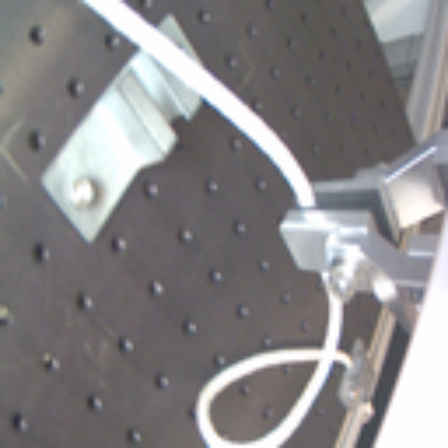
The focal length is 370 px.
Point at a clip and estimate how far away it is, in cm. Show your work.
Position in the image: (110, 131)
Edges: (85, 119), (146, 171)
Apparent size = sqrt((146 - 85)^2 + (171 - 119)^2) = 80 px
Physical size: about 3.2 cm
Depth = focal length * physical size / apparent size = 370 * 3.2 / 80 = 14.8 cm
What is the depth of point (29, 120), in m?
0.137
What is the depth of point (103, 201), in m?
0.154
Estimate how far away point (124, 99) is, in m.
0.142
